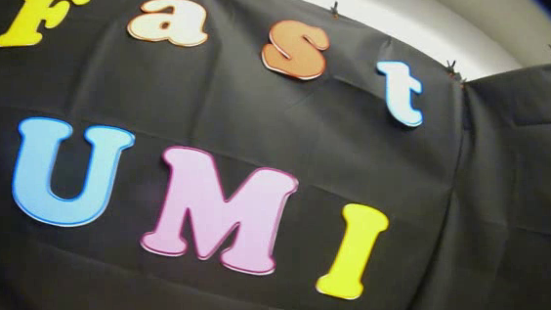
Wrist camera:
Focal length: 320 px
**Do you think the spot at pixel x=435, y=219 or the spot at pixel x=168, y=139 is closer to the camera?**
When the spot at pixel x=435, y=219 and the spot at pixel x=168, y=139 are compared by distance to the camera, the closer is the spot at pixel x=168, y=139.

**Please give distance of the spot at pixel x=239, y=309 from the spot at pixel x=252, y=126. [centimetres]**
The spot at pixel x=252, y=126 lies at a distance from the spot at pixel x=239, y=309 of about 56.2 centimetres.

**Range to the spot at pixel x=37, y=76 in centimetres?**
The distance from the camera to the spot at pixel x=37, y=76 is 76.9 centimetres.

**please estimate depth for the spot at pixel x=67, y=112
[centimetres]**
The distance between the lens and the spot at pixel x=67, y=112 is 75.8 centimetres.

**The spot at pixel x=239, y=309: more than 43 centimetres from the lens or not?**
yes

